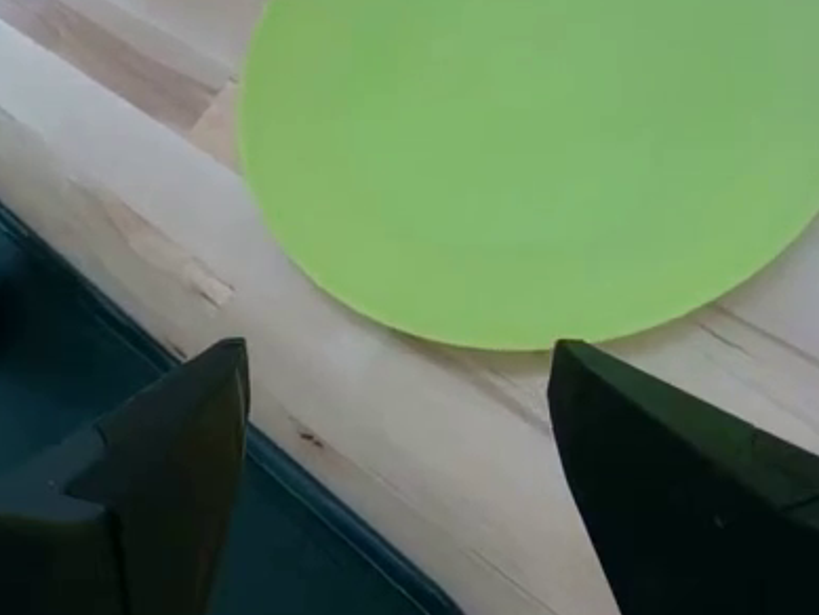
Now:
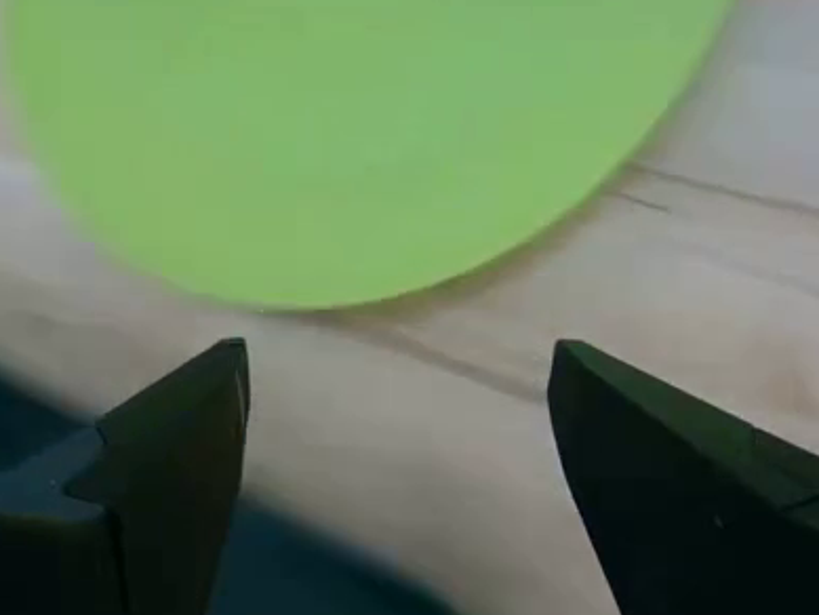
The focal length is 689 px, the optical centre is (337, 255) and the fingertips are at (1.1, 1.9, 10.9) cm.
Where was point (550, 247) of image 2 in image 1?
[636, 351]
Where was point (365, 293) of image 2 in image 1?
[470, 340]
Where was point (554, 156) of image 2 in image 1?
[659, 281]
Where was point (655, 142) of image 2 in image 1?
[743, 293]
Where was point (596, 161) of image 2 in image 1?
[693, 293]
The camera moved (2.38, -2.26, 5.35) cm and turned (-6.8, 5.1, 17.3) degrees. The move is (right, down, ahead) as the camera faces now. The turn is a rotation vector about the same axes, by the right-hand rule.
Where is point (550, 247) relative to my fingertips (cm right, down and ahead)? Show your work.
In image 1: (636, 351)
Lens distortion: small
Without the rotation = (636, 351) rotated by (6.8, -5.1, -17.3) degrees = (568, 187)
Shift in y = 187 - 247 = -60 px
Pixels from centre = 187 - 255 = -68 px
Depth = (focal length * move down - pixels from centre * move ahead) / shift = (689 * (-2.26) - (-68) * 5.35) / (-60) = (-1557.14 - (-363.8)) / (-60) = -1193.34 / (-60) = 19.9 cm
Right of the camera = (x - centre x) * depth / focal length = (550 - 337) * 19.9 / 689 = 6.2 cm
Down from the camera = (y - centre y) * depth / focal length = (247 - 255) * 19.9 / 689 = -0.2 cm
Offset = (right, down, depth) - fingertips = (6.2, -0.2, 19.9) - (1.1, 1.9, 10.9) = (5.1, -2.1, 9.0) cm
Between the fingers? no
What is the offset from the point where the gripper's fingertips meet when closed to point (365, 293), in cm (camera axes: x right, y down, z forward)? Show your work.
In image 1: (470, 340)
Lens distortion: small
Without the rotation = (470, 340) rotated by (6.8, -5.1, -17.3) degrees = (414, 225)
Shift in y = 225 - 293 = -68 px
Pixels from centre = 225 - 255 = -30 px
Depth = (focal length * move down - pixels from centre * move ahead) / shift = (689 * (-2.26) - (-30) * 5.35) / (-68) = (-1557.14 - (-160.5)) / (-68) = -1396.64 / (-68) = 20.5 cm
Right of the camera = (x - centre x) * depth / focal length = (365 - 337) * 20.5 / 689 = 0.8 cm
Down from the camera = (y - centre y) * depth / focal length = (293 - 255) * 20.5 / 689 = 1.1 cm
Offset = (right, down, depth) - fingertips = (0.8, 1.1, 20.5) - (1.1, 1.9, 10.9) = (-0.3, -0.8, 9.6) cm
Between the fingers? no
